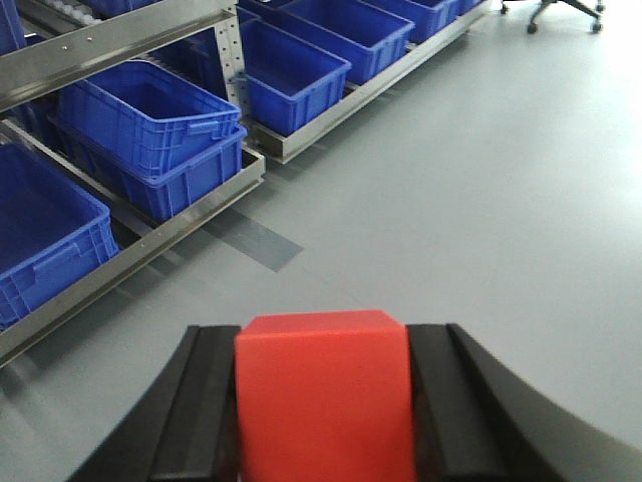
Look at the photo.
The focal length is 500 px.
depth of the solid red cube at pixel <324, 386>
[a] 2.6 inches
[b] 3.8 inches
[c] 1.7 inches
[b] 3.8 inches
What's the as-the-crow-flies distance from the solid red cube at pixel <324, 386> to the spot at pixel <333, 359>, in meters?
0.005 meters.
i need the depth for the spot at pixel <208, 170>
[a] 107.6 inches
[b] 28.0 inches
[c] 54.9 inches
[c] 54.9 inches
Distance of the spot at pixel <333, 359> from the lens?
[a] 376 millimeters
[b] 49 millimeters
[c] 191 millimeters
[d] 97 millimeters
[d] 97 millimeters
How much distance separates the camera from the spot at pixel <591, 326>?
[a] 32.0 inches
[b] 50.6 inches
[b] 50.6 inches
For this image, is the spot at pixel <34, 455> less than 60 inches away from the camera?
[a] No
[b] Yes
[b] Yes
